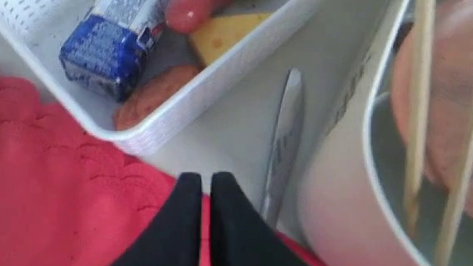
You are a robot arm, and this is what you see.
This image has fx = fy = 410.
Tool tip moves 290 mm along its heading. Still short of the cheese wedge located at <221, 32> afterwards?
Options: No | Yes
No

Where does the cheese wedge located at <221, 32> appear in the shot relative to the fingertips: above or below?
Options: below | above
above

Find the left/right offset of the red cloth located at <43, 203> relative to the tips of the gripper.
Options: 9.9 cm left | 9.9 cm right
9.9 cm left

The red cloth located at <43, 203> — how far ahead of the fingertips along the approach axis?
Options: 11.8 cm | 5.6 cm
11.8 cm

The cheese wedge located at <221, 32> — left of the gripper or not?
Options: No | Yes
No

